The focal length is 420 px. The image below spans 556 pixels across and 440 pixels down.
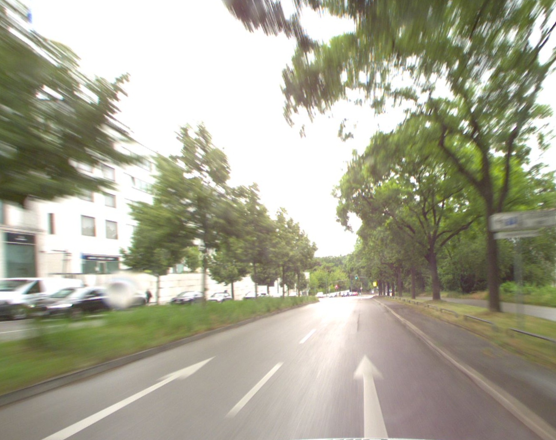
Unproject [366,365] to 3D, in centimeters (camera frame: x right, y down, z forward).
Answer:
(162, 259, 715)

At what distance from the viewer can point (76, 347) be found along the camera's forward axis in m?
8.50

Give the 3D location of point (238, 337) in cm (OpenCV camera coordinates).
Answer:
(-108, 339, 1212)

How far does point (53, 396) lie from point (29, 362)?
125cm

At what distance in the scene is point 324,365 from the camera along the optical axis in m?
7.43

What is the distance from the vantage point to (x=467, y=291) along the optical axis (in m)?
37.2

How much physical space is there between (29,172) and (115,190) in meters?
2.20

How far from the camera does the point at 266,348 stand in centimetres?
980

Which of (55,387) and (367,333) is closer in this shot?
(55,387)

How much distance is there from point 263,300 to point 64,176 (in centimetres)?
1760

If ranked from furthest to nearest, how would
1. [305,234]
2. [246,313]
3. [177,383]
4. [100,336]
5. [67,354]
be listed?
[305,234], [246,313], [100,336], [67,354], [177,383]

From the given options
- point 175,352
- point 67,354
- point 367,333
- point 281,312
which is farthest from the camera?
point 281,312

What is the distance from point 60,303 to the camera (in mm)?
18046

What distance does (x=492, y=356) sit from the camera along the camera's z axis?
701 cm

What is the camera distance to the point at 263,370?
7176 mm

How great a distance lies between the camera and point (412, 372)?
6388mm

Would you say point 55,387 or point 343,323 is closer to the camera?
point 55,387

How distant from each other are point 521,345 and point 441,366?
2195 mm

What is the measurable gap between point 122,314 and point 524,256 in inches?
1082

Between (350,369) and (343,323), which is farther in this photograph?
(343,323)

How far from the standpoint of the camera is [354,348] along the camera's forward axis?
893cm

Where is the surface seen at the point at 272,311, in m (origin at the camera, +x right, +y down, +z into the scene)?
(-0.19, 5.02, 23.10)

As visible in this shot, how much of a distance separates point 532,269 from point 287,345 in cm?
2561
